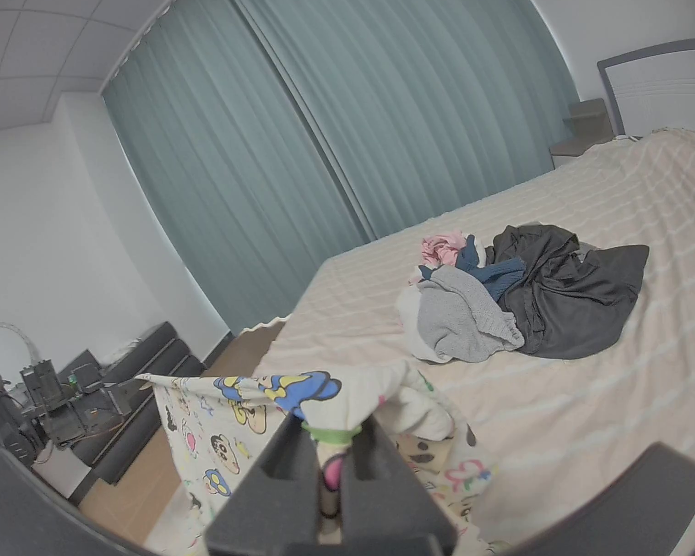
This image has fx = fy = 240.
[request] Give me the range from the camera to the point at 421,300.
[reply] About 1.6 feet from the camera.
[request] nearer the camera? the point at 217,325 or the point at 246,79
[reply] I'd say the point at 246,79.
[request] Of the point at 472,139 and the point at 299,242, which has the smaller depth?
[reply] The point at 472,139, I think.
